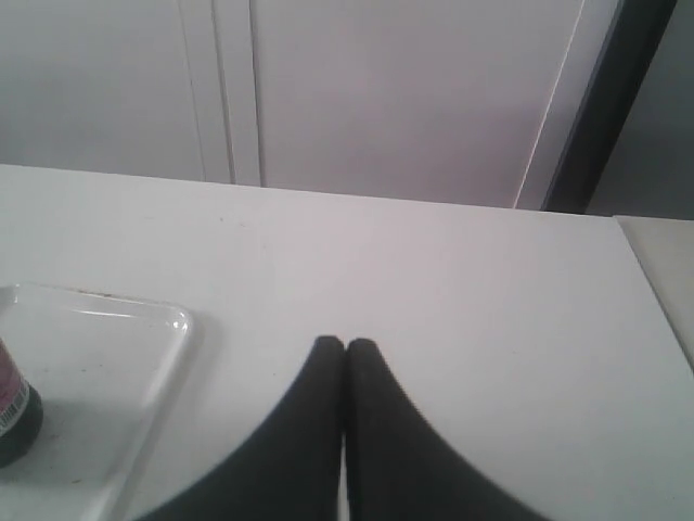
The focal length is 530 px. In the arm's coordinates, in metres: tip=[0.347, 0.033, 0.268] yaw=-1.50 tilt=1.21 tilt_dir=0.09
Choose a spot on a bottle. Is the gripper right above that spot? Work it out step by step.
Bottle: pixel (20, 401)
Spot straight below the gripper: below the image
Offset right in the image ≈ -0.218 m
Offset up in the image ≈ 0.131 m
Image right, in the arm's axes = (cos(yaw), sin(yaw)) = (cos(-1.50), sin(-1.50)) = (0.071, -0.997)
Image up, in the arm's axes = (-sin(yaw), cos(yaw)) = (0.997, 0.071)
Move = offset right × image right + offset up × image up = -0.218 × (0.071, -0.997) + 0.131 × (0.997, 0.071) = (0.115, 0.227) m
Goal = tip + move = (0.347, 0.033) + (0.115, 0.227) = (0.462, 0.260) m
Length of the move = √(0.115² + 0.227²) = 0.254 m
Lined up (within 0.02 m)? 0.254 ≥ 0.02, so no
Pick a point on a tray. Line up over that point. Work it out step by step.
Tray: pixel (100, 355)
Spot straight below the gripper: below the image
Offset right in the image ≈ -0.205 m
Offset up in the image ≈ 0.204 m
Image right, in the arm's axes = (cos(yaw), sin(yaw)) = (cos(-1.50), sin(-1.50)) = (0.071, -0.997)
Image up, in the arm's axes = (-sin(yaw), cos(yaw)) = (0.997, 0.071)
Move = offset right × image right + offset up × image up = -0.205 × (0.071, -0.997) + 0.204 × (0.997, 0.071) = (0.189, 0.219) m
Goal = tip + move = (0.347, 0.033) + (0.189, 0.219) = (0.536, 0.252) m
Length of the move = √(0.189² + 0.219²) = 0.289 m
Lined up before moving (within 0.02 m)? 0.289 ≥ 0.02, so no
